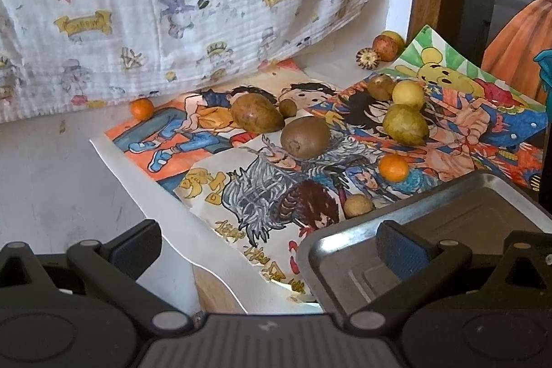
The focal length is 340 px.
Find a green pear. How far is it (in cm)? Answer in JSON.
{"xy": [405, 124], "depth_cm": 42.4}
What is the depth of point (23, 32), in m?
0.294
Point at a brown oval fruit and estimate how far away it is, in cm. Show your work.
Location: (256, 113)
Opposite edges: (247, 131), (266, 97)
Apparent size = sqrt((266 - 247)**2 + (131 - 97)**2) = 39 px
Real size ~ 5.2 cm
Depth = focal length * real size / apparent size = 340 * 5.2 / 39 = 45.3 cm
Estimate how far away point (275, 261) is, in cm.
27.6
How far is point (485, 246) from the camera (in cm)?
28.8
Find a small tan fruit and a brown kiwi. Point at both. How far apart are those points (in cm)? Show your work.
Small tan fruit: at (358, 205), depth ~ 31.9 cm
Brown kiwi: at (305, 137), depth ~ 39.1 cm
Offset in the image plane ~ 8.1 cm
Depth offset = 39.1 - 31.9 = 7.2 cm
Distance = sqrt(offset in the image plane**2 + depth offset**2) = sqrt(8.1**2 + 7.2**2) = 10.8 cm
